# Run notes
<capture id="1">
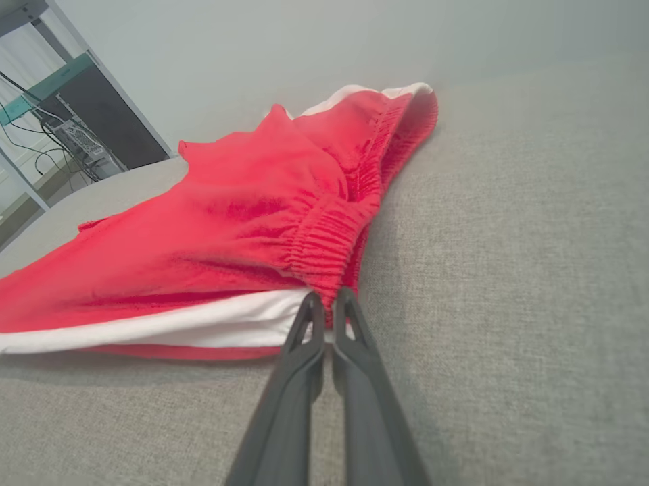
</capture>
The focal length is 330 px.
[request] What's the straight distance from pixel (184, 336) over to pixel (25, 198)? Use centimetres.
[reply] 192.8
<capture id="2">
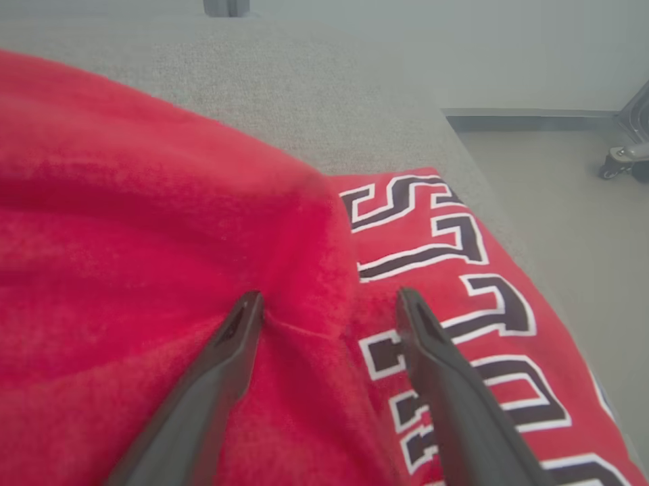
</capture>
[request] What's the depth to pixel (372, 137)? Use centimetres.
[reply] 19.6
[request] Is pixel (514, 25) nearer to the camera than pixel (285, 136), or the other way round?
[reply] pixel (285, 136)
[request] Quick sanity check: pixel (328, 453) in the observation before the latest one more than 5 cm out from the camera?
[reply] yes
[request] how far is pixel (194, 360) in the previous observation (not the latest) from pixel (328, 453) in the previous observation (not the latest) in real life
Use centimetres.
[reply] 9.1
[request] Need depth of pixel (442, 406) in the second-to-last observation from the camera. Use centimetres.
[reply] 10.8
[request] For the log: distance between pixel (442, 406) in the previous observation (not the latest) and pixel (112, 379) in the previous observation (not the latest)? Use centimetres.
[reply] 17.7
